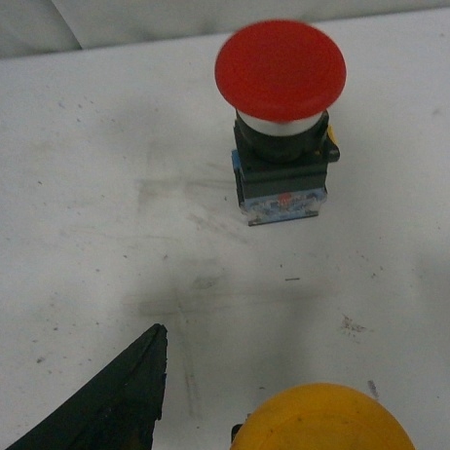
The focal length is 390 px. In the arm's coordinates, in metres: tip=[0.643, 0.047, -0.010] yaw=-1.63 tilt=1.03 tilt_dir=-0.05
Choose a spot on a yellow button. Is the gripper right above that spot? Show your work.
Yellow button: pixel (322, 431)
Spot straight below the gripper: (299, 365)
Error right in the image: about 0.001 m
Error up in the image: about -0.025 m
Image right, in the arm's axes = (cos(yaw), sin(yaw)) = (cos(-1.63), sin(-1.63)) = (-0.059, -0.998)
Image up, in the arm's axes = (-sin(yaw), cos(yaw)) = (0.998, -0.059)
Move = error right * image right + error up * image up = 0.001 * (-0.059, -0.998) + (-0.025) * (0.998, -0.059) = (-0.025, 0.000) m
Target = tip + move = (0.643, 0.047) + (-0.025, 0.000) = (0.618, 0.047) m
Length of the move = sqrt((-0.025)^2 + 0.000^2) = 0.025 m
Lined up (within 0.02 m)? 0.025 >= 0.02, so no
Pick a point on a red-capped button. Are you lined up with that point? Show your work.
Red-capped button: pixel (281, 68)
Spot straight below the gripper: (299, 365)
Error right in the image: about -0.008 m
Error up in the image: about 0.068 m
Image right, in the arm's axes = (cos(yaw), sin(yaw)) = (cos(-1.63), sin(-1.63)) = (-0.059, -0.998)
Image up, in the arm's axes = (-sin(yaw), cos(yaw)) = (0.998, -0.059)
Move = error right * image right + error up * image up = -0.008 * (-0.059, -0.998) + 0.068 * (0.998, -0.059) = (0.068, 0.004) m
Target = tip + move = (0.643, 0.047) + (0.068, 0.004) = (0.711, 0.051) m
Length of the move = sqrt(0.068^2 + 0.004^2) = 0.068 m
Lined up (within 0.02 m)? 0.068 >= 0.02, so no
